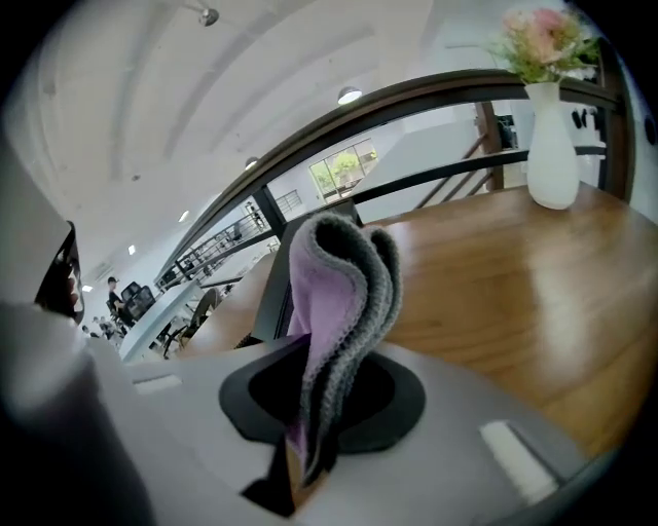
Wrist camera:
- what's the real distance the cloth located at 339,297 to pixel 218,155
I need it in millimetres. A rough figure will do.
- 6843 mm
- what's the real distance pixel 197,171 to pixel 352,323
I need it in millimetres. A rough figure will do.
- 6852 mm
- what's the real distance pixel 209,218 to pixel 424,264
I need it in millimetres. A rough figure will do.
- 903 mm
- what's the real distance pixel 334,354 to pixel 333,120
I need it in millimetres. A rough figure will do.
- 502 mm
- Report the depth value at the cloth located at 339,297. I need it in millimetres. A rough figure will do.
- 74 mm
- Depth reading at pixel 334,354? I need it in millimetres. A rough figure will do.
- 67 mm
- I'd like to know which is nearer the camera: pixel 209,218 or pixel 218,155.
- pixel 209,218
- Find the distance between pixel 197,171 and the camera. I need it in millimetres. A rough figure will do.
- 4073 mm
